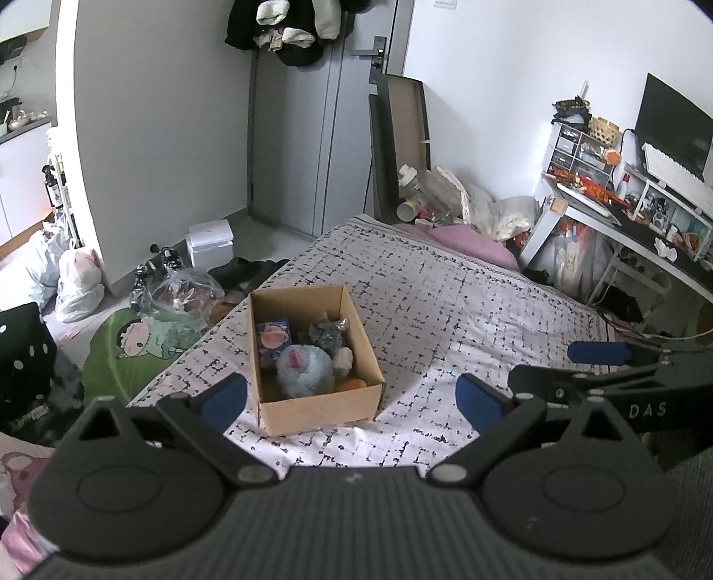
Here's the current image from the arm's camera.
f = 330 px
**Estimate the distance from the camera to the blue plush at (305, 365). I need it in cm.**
44.8

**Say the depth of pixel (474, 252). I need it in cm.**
86.6

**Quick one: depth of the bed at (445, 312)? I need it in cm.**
65.5

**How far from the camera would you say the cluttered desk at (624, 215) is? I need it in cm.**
74.6

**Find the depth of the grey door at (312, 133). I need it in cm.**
140.2

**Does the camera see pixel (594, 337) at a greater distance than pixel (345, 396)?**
Yes.

